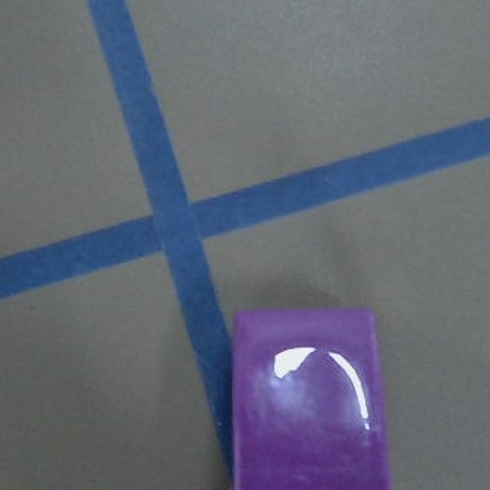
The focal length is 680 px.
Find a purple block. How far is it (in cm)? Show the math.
Position in the image: (311, 446)
Edges: (235, 450), (386, 449)
Size in the image = √((386 − 235)² + (450 − 449)²) = 151 px
True size ≈ 3.2 cm
Distance from the camera = focal length × true size / size in the image = 680 × 3.2 / 151 = 14.4 cm
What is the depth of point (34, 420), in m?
0.170
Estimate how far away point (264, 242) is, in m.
0.177
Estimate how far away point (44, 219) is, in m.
0.176
